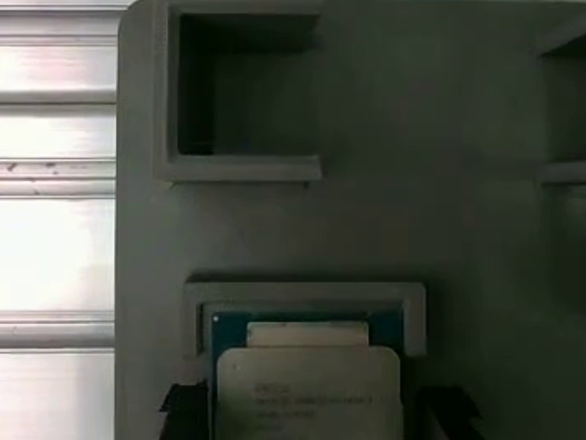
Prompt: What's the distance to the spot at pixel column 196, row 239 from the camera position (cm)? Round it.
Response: ~17 centimetres.

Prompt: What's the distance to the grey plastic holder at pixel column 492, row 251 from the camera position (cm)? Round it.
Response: ~17 centimetres.

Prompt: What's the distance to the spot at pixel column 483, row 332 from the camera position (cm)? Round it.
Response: ~17 centimetres.

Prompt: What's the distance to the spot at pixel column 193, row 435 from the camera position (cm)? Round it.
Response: ~12 centimetres.

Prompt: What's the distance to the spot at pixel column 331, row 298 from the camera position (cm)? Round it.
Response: ~16 centimetres.

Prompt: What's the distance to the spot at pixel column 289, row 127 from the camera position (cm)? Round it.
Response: ~17 centimetres.

